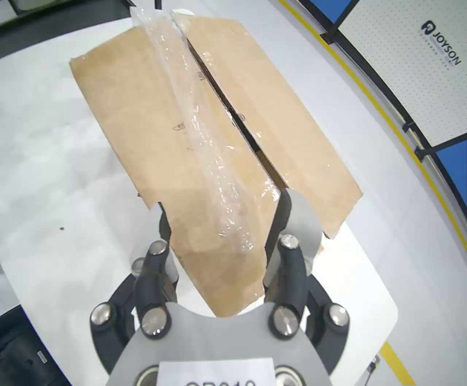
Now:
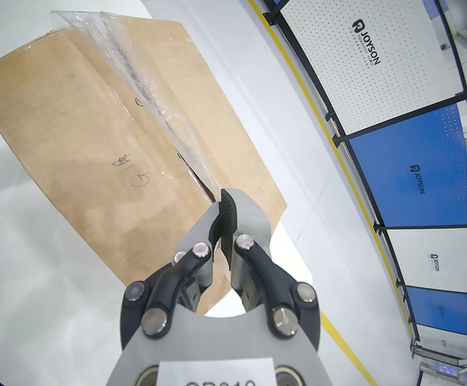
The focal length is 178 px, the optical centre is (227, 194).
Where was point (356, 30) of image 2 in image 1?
[426, 32]
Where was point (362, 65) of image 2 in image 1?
[440, 67]
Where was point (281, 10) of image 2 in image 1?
[338, 28]
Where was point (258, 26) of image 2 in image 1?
[315, 46]
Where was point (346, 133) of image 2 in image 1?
[432, 144]
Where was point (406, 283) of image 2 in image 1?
out of view
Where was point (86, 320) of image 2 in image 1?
hidden
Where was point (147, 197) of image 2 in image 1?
[201, 162]
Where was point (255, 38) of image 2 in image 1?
[312, 58]
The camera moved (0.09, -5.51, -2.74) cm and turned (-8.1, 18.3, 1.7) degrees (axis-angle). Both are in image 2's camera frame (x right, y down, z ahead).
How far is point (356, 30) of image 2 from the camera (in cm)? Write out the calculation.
Same point in image 1: (426, 32)
Lens distortion: too large to triangulate
Depth ≈ 133.4 cm
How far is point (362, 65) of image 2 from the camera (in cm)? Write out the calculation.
Same point in image 1: (440, 67)
Lens distortion: too large to triangulate
Depth ≈ 148.6 cm
